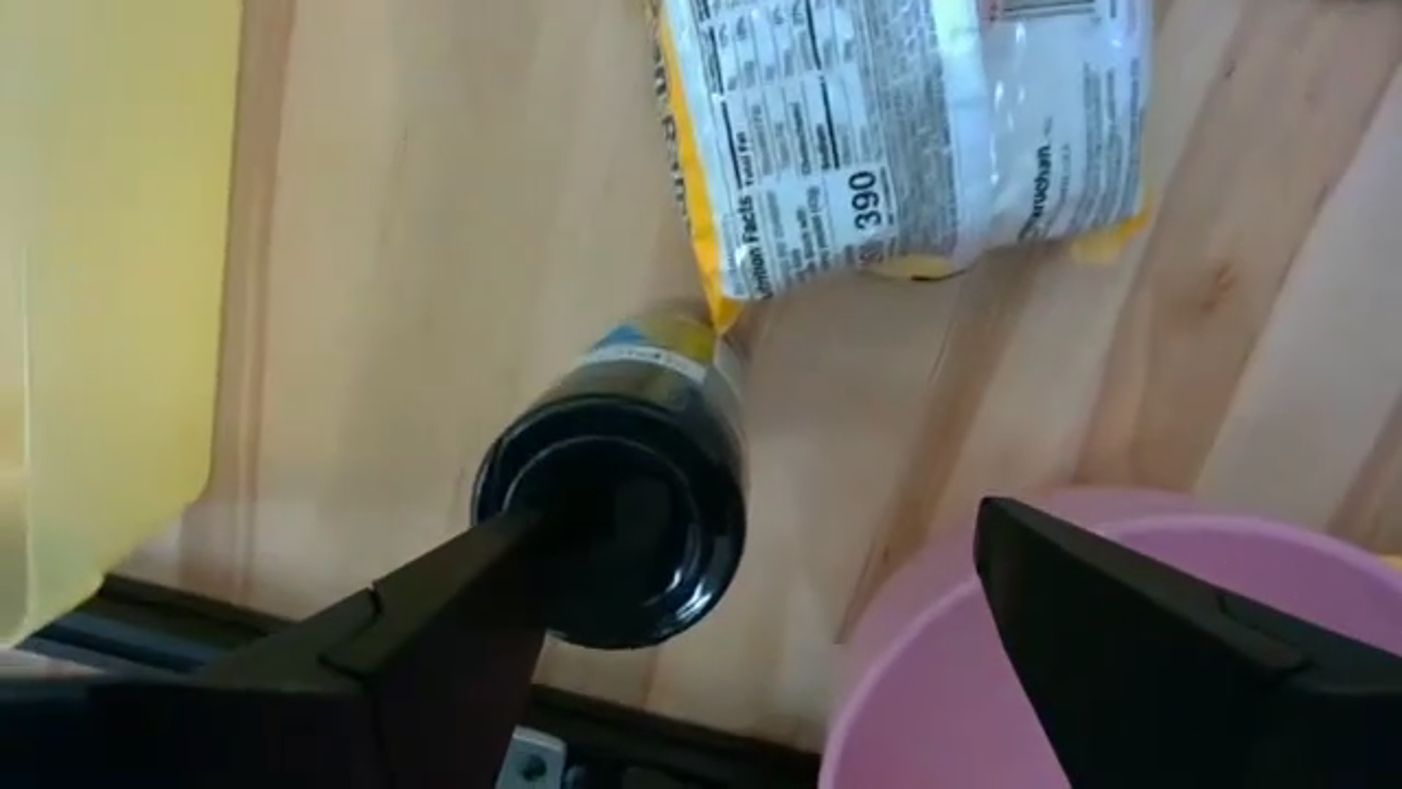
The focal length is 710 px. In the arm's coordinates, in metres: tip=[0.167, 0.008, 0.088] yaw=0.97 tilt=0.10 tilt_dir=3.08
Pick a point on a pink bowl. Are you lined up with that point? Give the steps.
Pink bowl: at (947, 691)
Going straight down, the gripper lands at: (760, 375)
Offset right in the picture ≈ 0.055 m
Offset up in the picture ≈ -0.087 m
Picture right, in the arm's axes = (cos(yaw), sin(yaw)) = (cos(0.97), sin(0.97)) = (0.565, 0.825)
Picture up, in the arm's axes = (-sin(yaw), cos(yaw)) = (-0.825, 0.565)
Move = offset right · picture right + offset up · picture up = 0.055 · (0.565, 0.825) + (-0.087) · (-0.825, 0.565) = (0.103, -0.004) m
Goal = tip + move = (0.167, 0.008) + (0.103, -0.004) = (0.270, 0.004) m
Length of the move = √(0.103² + (-0.004)²) = 0.103 m
Lined up (within 0.02 m)? 0.103 ≥ 0.02, so no
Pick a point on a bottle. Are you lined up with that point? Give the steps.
Bottle: at (616, 516)
Going straight down, the gripper lands at: (760, 375)
Offset right in the picture ≈ -0.023 m
Offset up in the picture ≈ 0.004 m
Picture right, in the arm's axes = (cos(yaw), sin(yaw)) = (cos(0.97), sin(0.97)) = (0.565, 0.825)
Picture up, in the arm's axes = (-sin(yaw), cos(yaw)) = (-0.825, 0.565)
Move = offset right · picture right + offset up · picture up = -0.023 · (0.565, 0.825) + 0.004 · (-0.825, 0.565) = (-0.016, -0.017) m
Goal = tip + move = (0.167, 0.008) + (-0.016, -0.017) = (0.151, -0.009) m
Length of the move = √((-0.016)² + (-0.017)²) = 0.023 m
Lined up (within 0.02 m)? 0.023 ≥ 0.02, so no
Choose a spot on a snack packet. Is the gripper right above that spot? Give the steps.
Snack packet: at (910, 132)
Going straight down, the gripper lands at: (760, 375)
Offset right in the picture ≈ 0.029 m
Offset up in the picture ≈ 0.062 m
Picture right, in the arm's axes = (cos(yaw), sin(yaw)) = (cos(0.97), sin(0.97)) = (0.565, 0.825)
Picture up, in the arm's axes = (-sin(yaw), cos(yaw)) = (-0.825, 0.565)
Move = offset right · picture right + offset up · picture up = 0.029 · (0.565, 0.825) + 0.062 · (-0.825, 0.565) = (-0.035, 0.059) m
Goal = tip + move = (0.167, 0.008) + (-0.035, 0.059) = (0.132, 0.067) m
Length of the move = √((-0.035)² + 0.059²) = 0.069 m
Lined up (within 0.02 m)? 0.069 ≥ 0.02, so no
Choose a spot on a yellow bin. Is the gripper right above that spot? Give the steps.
Yellow bin: at (99, 286)
Going straight down, the gripper lands at: (760, 375)
Offset right in the picture ≈ -0.155 m
Offset up in the picture ≈ 0.031 m
Picture right, in the arm's axes = (cos(yaw), sin(yaw)) = (cos(0.97), sin(0.97)) = (0.565, 0.825)
Picture up, in the arm's axes = (-sin(yaw), cos(yaw)) = (-0.825, 0.565)
Move = offset right · picture right + offset up · picture up = -0.155 · (0.565, 0.825) + 0.031 · (-0.825, 0.565) = (-0.113, -0.110) m
Goal = tip + move = (0.167, 0.008) + (-0.113, -0.110) = (0.054, -0.102) m
Length of the move = √((-0.113)² + (-0.110)²) = 0.158 m
Lined up (within 0.02 m)? 0.158 ≥ 0.02, so no
